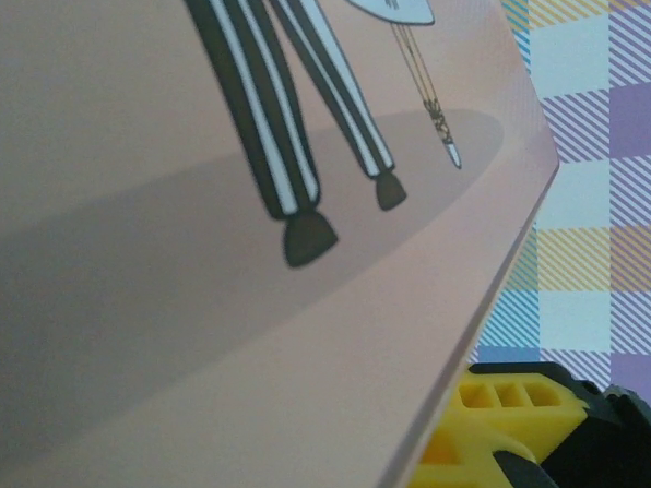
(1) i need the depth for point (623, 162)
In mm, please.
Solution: Around 534 millimeters
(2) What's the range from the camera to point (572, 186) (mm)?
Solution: Around 562 millimeters
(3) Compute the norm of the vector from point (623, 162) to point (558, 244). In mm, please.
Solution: Around 128 millimeters
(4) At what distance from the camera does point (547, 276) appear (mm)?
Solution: Around 595 millimeters
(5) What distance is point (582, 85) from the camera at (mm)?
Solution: Around 536 millimeters
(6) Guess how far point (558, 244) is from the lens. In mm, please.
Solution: Around 582 millimeters
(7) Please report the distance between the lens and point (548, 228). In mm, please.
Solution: Around 583 millimeters
